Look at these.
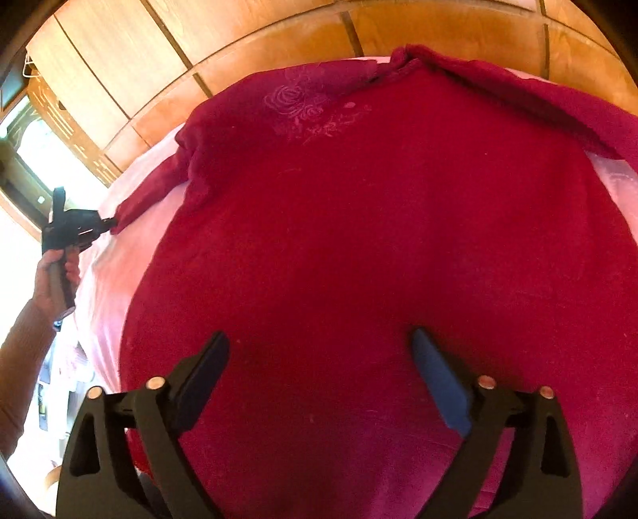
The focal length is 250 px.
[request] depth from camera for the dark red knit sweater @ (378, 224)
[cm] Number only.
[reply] 12.9
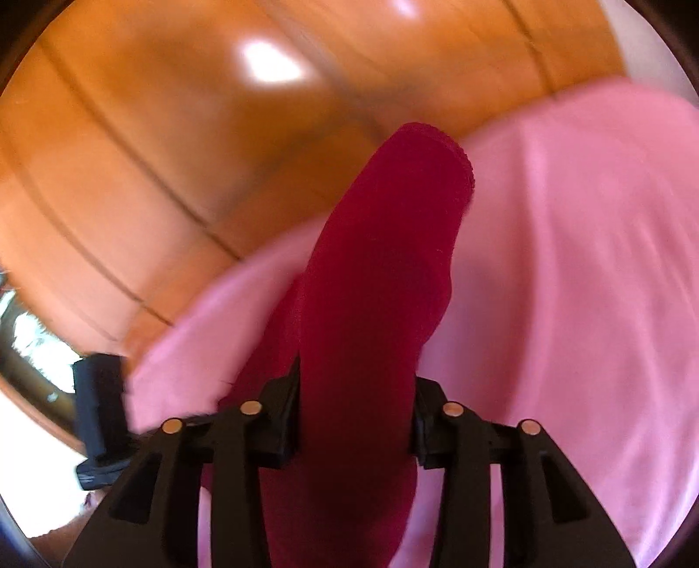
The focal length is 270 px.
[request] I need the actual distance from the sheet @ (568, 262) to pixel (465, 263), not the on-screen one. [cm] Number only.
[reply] 8.6
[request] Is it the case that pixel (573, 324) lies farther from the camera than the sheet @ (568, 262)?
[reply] no
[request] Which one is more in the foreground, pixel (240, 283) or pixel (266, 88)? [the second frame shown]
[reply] pixel (266, 88)
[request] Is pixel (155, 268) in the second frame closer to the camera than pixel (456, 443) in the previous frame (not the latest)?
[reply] no
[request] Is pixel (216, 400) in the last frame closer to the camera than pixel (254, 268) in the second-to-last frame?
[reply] no
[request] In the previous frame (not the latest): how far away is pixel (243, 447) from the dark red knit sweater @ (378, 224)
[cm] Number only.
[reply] 13.5
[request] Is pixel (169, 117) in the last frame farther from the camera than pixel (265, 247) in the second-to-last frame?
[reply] yes
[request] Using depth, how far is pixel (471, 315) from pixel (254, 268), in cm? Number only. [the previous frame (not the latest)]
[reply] 11.8
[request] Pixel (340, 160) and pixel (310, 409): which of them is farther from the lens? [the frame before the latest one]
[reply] pixel (340, 160)
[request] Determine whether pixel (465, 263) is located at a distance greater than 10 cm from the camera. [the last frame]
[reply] yes
